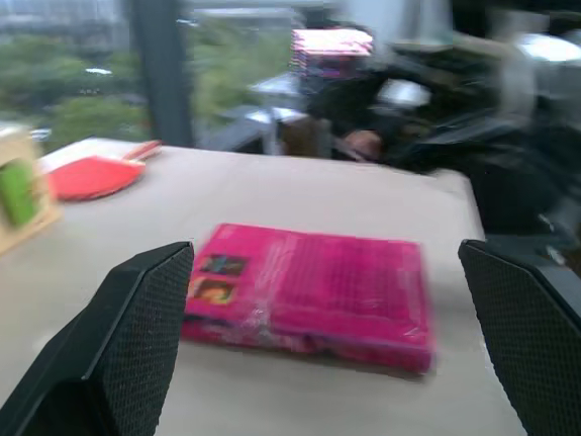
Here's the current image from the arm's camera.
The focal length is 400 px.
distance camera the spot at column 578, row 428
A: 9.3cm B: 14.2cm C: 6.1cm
C

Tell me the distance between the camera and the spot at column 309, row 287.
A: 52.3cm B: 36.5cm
B

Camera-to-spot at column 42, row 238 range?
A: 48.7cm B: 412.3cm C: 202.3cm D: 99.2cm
A

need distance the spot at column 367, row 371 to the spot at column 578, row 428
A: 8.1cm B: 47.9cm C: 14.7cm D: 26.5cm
D

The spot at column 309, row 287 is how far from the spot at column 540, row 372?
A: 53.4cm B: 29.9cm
B

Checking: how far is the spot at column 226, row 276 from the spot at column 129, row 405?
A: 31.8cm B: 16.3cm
A

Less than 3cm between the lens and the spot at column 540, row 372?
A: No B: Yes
A

